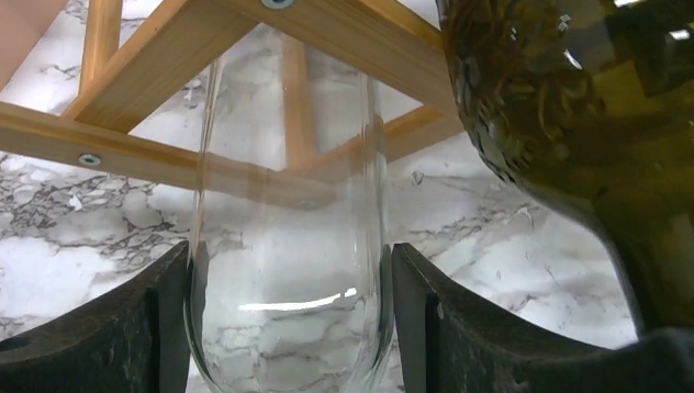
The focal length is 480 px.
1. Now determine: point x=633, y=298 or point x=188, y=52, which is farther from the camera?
Point x=188, y=52
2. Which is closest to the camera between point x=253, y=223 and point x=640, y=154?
Point x=640, y=154
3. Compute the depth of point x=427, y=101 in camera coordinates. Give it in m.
Approx. 0.147 m
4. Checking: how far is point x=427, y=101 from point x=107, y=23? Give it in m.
Approx. 0.130 m
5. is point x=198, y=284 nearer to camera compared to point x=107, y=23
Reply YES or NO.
YES
